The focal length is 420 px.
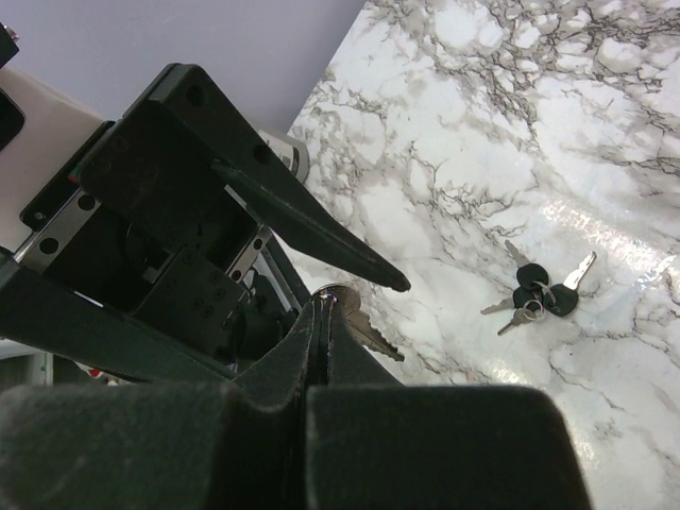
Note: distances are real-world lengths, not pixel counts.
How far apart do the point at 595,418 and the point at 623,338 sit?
0.058 metres

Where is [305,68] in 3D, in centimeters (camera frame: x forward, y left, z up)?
(64.7, 5.8, 29.4)

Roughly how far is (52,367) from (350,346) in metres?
2.843

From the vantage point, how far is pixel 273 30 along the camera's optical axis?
596 mm

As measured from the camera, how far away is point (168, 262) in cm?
17.7

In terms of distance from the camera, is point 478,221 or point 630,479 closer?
point 630,479

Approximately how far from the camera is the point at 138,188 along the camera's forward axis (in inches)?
6.22

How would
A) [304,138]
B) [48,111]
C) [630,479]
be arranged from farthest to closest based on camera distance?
[304,138] → [630,479] → [48,111]

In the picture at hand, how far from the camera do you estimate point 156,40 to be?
540 mm

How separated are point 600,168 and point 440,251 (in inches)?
5.90

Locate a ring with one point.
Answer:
[542,310]

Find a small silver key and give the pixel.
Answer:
(367,333)

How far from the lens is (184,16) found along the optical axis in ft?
1.763

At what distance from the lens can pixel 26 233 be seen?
14.4 centimetres

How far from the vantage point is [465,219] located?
1.293ft

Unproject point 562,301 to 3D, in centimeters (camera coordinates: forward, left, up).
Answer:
(31.0, -16.4, -3.3)

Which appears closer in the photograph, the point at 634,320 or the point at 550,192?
the point at 634,320

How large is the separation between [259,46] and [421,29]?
0.785ft

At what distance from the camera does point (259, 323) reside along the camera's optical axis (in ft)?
1.677
